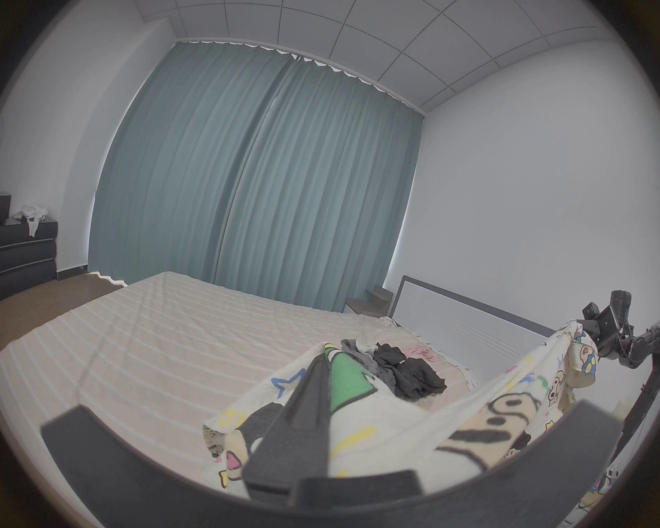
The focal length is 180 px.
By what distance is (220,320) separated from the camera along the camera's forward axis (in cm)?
82.8

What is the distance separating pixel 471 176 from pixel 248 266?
201.4cm

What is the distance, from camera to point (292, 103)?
1376 mm

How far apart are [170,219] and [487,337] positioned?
249.2 centimetres

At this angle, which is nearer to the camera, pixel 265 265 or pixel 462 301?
pixel 462 301

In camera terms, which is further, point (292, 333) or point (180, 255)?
point (180, 255)

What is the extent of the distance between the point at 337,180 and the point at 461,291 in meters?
1.395

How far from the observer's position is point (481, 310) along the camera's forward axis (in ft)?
2.791

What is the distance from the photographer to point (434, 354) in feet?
2.834

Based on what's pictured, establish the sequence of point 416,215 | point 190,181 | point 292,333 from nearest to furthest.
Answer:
point 292,333, point 190,181, point 416,215

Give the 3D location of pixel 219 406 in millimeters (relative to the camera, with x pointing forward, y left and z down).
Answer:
(379, 311, 403)

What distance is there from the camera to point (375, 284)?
1957 millimetres

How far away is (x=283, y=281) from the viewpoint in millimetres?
1638

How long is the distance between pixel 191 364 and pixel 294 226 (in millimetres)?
1316

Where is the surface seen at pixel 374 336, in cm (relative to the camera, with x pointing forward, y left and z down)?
(107.9, -27.8, 45.8)

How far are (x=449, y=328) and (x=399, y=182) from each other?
154.0 cm

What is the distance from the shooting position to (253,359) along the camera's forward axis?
2.095ft

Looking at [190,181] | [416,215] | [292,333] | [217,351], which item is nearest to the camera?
[217,351]

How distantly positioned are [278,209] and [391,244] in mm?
1213

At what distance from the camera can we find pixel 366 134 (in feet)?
5.320

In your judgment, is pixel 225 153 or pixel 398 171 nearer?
pixel 225 153

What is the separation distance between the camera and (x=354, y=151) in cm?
161.9

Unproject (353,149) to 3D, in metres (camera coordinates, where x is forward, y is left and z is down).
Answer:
(1.611, -0.235, -1.146)
